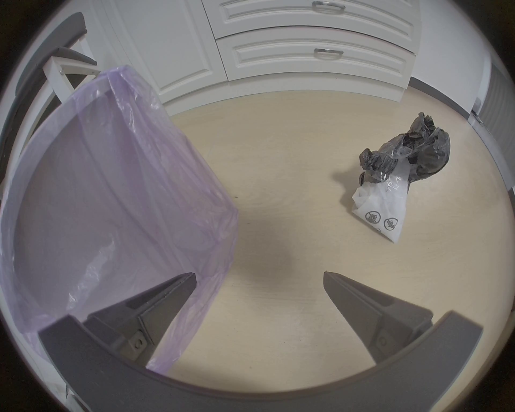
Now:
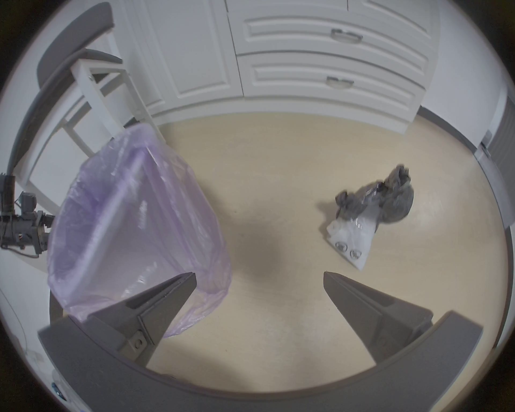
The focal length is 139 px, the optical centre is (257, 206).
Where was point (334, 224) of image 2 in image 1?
[360, 191]
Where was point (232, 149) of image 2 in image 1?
[223, 132]
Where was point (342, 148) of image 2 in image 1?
[343, 117]
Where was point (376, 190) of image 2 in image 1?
[402, 143]
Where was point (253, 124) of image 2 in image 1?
[242, 106]
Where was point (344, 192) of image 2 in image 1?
[367, 150]
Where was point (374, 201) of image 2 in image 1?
[403, 156]
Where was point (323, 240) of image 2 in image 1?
[347, 214]
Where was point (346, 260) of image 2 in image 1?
[378, 234]
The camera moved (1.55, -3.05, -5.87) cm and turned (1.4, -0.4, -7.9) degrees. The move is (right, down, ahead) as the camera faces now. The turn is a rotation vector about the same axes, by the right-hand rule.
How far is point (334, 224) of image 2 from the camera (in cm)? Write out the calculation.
In image 1: (360, 191)
Lens distortion: too large to triangulate
Estimated depth ≈ 24.5 cm
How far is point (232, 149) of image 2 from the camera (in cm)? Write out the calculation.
In image 1: (223, 132)
Lens distortion: too large to triangulate
Estimated depth ≈ 46.1 cm
